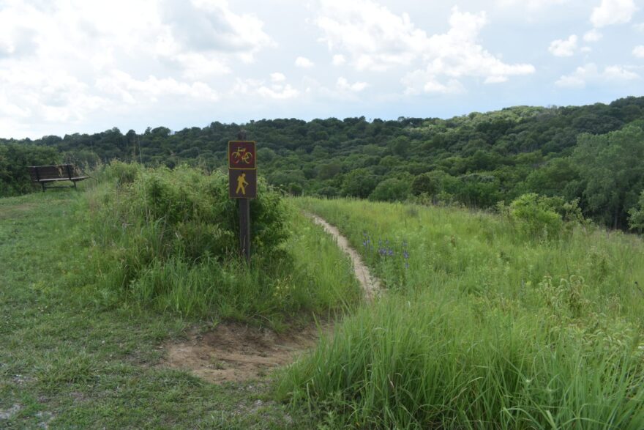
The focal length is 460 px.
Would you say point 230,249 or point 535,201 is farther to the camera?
point 535,201

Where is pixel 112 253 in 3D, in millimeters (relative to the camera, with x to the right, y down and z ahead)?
(-2560, 465, 5664)

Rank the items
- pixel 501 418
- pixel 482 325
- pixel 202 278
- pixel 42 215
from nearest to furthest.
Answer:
pixel 501 418 < pixel 482 325 < pixel 202 278 < pixel 42 215

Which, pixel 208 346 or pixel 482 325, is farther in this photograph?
pixel 208 346

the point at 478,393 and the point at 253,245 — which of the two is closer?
the point at 478,393

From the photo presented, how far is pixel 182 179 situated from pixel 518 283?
501 centimetres

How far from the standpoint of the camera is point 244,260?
563 cm

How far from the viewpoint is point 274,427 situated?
278 cm

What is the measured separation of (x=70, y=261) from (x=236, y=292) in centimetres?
259

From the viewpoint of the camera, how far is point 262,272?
18.4ft

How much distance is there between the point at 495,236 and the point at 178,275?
7.07 m

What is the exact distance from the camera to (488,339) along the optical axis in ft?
9.41

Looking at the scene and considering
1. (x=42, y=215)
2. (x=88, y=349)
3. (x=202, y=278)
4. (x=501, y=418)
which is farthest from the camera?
(x=42, y=215)

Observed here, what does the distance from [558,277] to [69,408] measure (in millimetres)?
5630

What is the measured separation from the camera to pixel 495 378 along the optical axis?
2668 mm

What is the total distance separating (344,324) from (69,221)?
7699mm

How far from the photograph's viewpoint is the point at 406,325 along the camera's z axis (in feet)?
10.1

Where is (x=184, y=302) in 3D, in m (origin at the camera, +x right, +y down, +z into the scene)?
(-1.43, 0.91, 4.82)

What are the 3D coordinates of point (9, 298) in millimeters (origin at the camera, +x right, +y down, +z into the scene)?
(-3325, 887, 4930)

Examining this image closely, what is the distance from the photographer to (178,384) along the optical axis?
3.35 metres

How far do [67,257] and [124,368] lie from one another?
3.63m

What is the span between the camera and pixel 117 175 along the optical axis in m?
12.2

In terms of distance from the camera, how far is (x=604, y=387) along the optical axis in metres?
2.27
